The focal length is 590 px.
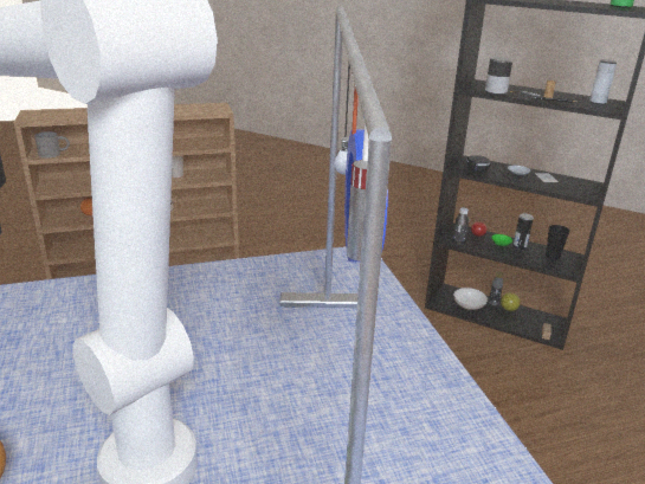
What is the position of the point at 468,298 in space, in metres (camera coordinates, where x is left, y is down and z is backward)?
(-0.608, 0.237, -2.445)

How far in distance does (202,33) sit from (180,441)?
1.532ft

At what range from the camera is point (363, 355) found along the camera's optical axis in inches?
13.97

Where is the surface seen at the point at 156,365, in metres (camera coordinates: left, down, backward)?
(0.163, 0.121, -0.587)

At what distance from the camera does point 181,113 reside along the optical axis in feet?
7.422

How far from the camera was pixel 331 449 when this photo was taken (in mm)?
723

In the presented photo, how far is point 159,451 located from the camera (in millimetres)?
644

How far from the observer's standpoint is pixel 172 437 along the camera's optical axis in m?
0.661

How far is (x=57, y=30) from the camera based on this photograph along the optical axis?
1.314 feet

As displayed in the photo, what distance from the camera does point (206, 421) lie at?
758 millimetres

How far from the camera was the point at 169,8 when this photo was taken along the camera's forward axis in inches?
15.67

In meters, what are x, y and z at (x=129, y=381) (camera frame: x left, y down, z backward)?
(0.184, 0.133, -0.569)

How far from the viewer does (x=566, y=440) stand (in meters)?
1.792

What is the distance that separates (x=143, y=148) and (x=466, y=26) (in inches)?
66.60
